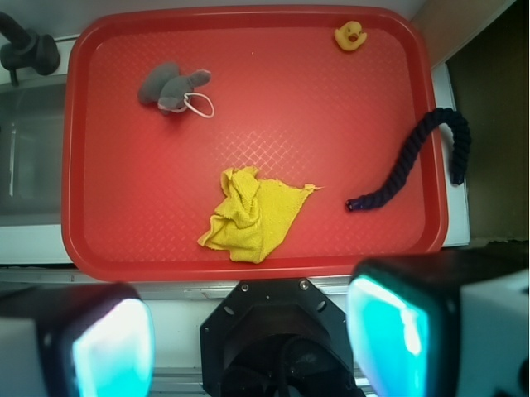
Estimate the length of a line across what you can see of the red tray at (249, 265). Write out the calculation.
True size ≈ 41.1 cm
Edge pixels: (64, 146), (440, 140)
Apparent size = √((440 − 64)² + (146 − 140)²) = 376 px
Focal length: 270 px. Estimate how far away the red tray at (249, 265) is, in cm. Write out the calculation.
Depth = focal length × true size / apparent size = 270 × 41.1 / 376 = 29.5 cm
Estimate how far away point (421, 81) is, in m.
0.297
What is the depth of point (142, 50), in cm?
30.9
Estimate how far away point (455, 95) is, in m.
0.309
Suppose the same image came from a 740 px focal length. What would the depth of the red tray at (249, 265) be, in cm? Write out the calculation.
Depth = focal length × true size / apparent size = 740 × 41.1 / 376 = 80.9 cm
